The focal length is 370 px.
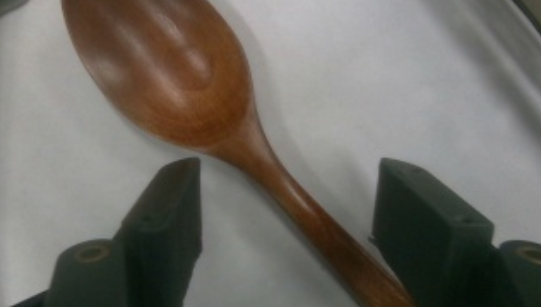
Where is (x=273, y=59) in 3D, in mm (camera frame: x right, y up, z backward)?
(1, 30, -121)

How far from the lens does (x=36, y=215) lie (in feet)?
0.399

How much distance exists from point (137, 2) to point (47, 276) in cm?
9.4

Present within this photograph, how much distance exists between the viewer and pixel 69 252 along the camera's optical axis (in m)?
0.062

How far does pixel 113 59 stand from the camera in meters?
0.103

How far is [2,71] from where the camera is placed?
0.122 m

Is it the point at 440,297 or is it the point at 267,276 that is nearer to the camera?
the point at 440,297

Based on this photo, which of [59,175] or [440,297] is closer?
[440,297]

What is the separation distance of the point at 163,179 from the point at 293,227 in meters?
0.051

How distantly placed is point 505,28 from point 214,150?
9.9 centimetres

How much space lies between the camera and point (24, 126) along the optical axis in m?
0.122

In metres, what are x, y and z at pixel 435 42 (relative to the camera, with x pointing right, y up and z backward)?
(0.052, 0.035, -0.121)

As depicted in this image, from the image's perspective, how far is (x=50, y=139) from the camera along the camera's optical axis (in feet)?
0.399

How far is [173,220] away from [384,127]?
0.078m

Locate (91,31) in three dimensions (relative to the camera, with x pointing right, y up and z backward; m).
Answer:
(-0.051, 0.034, -0.103)

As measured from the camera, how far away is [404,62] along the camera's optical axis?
0.121 meters

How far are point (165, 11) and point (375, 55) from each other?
66 mm

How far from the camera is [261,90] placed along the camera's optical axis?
0.398 ft

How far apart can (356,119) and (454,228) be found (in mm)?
59

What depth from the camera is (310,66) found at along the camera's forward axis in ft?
0.397
